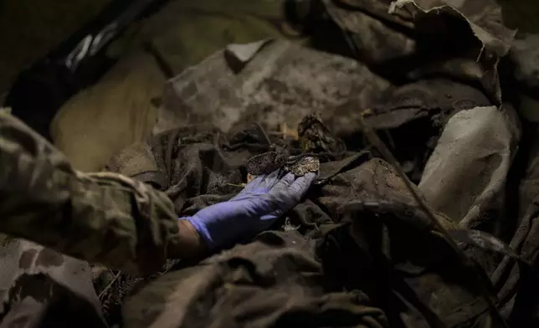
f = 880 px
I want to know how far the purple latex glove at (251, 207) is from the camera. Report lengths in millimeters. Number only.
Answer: 1293
